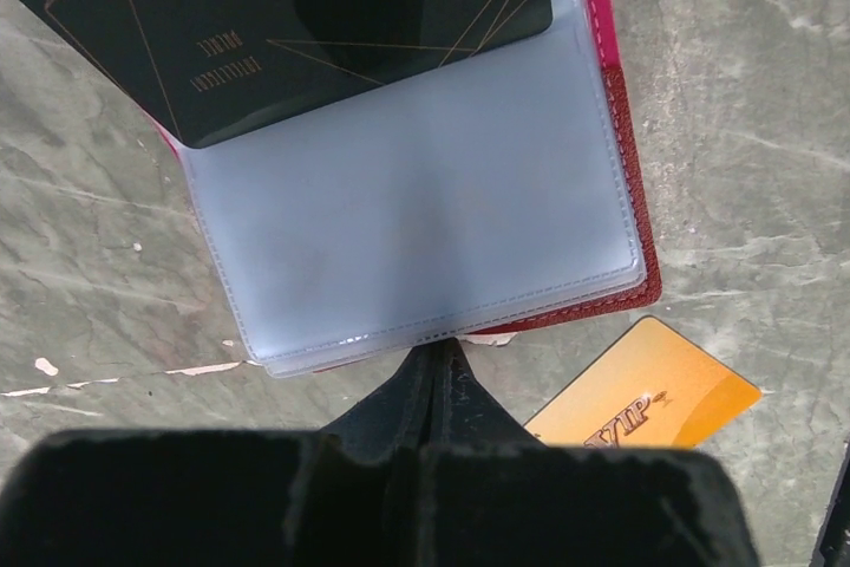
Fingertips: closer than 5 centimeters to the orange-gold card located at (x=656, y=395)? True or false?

False

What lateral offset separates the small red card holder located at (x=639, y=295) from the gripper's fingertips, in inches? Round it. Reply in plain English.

Seen from the wrist camera, the small red card holder located at (x=639, y=295) is offset from the fingertips by 2 inches to the right.

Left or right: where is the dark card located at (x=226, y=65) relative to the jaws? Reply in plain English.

Aligning the TCP with the dark card located at (x=226, y=65) requires a shift to the left.

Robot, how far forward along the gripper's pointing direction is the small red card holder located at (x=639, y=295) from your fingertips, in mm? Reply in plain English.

The approach-axis offset between the TCP and the small red card holder located at (x=639, y=295) is 7 millimeters.

